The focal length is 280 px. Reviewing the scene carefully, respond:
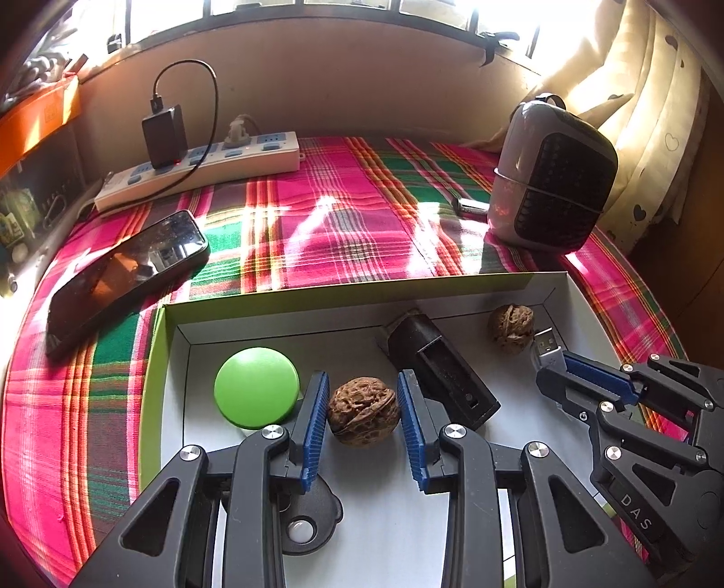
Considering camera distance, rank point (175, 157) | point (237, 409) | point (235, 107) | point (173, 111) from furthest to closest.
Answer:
point (235, 107)
point (175, 157)
point (173, 111)
point (237, 409)

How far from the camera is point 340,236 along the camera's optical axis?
198 millimetres

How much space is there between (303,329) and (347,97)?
38.3 cm

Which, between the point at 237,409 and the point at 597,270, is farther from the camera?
the point at 597,270

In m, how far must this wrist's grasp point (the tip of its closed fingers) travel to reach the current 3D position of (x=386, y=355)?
0.019

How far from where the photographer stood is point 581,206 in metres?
0.171

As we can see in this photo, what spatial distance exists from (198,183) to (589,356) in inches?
14.67

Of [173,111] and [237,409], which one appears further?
[173,111]

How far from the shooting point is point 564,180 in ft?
0.522

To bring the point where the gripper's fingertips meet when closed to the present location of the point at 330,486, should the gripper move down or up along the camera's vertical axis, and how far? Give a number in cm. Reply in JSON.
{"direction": "down", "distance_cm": 4.2}

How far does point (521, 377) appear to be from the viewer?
0.141 m

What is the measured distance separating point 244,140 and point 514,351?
1.062 feet

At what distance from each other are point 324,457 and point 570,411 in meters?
0.122

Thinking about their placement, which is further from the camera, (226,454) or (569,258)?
(569,258)

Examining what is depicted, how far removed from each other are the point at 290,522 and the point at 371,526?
37 mm

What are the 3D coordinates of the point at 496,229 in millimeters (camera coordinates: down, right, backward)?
(-67, 116, -214)

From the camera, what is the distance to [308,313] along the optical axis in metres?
0.132

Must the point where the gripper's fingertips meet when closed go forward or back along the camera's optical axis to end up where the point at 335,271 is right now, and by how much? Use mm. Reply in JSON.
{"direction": "forward", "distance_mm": 47}

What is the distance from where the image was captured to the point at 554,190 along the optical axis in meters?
0.167

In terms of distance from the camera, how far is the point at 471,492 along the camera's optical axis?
0.174 ft

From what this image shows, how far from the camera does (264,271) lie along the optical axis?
0.564 feet

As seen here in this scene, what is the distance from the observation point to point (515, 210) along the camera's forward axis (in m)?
0.188

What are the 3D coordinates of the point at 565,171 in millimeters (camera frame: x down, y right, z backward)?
(-105, 157, -154)

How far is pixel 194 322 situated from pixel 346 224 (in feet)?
0.446

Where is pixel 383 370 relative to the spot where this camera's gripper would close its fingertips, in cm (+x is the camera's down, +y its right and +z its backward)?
(-0.3, 1.1, -0.7)

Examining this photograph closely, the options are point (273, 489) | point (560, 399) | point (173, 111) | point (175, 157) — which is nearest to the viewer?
point (273, 489)

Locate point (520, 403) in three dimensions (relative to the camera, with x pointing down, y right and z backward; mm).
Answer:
(53, 88, -131)
